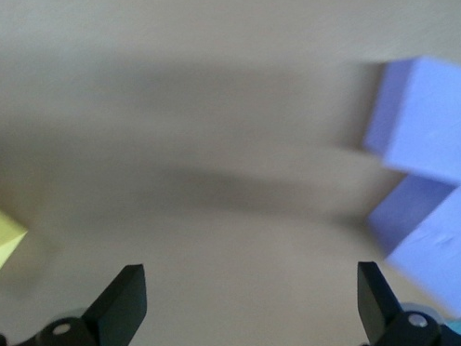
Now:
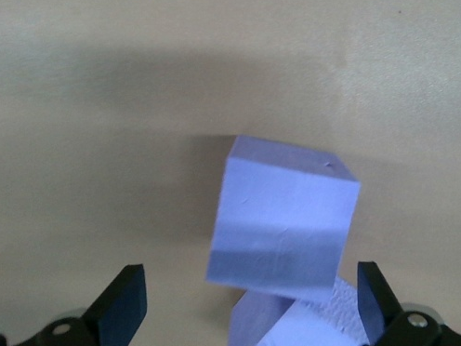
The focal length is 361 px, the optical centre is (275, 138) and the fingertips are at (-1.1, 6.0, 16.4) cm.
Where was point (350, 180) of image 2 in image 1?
out of view
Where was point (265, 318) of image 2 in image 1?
[421, 206]
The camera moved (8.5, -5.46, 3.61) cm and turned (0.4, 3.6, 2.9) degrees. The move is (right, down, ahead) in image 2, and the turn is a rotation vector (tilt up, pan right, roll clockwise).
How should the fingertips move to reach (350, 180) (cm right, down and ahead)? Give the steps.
Match in image 1: out of view, so can't triangulate
Depth by eye: about 16.3 cm
Right of the camera = (x - centre x) * depth / focal length = (350 - 275) * 16.3 / 361 = 3.4 cm
Down from the camera = (y - centre y) * depth / focal length = (180 - 138) * 16.3 / 361 = 1.9 cm
Offset = (right, down, depth) - fingertips = (3.4, 1.9, 16.3) - (-1.1, 6.0, 16.4) = (4.5, -4.1, -0.1) cm
Between the fingers? no
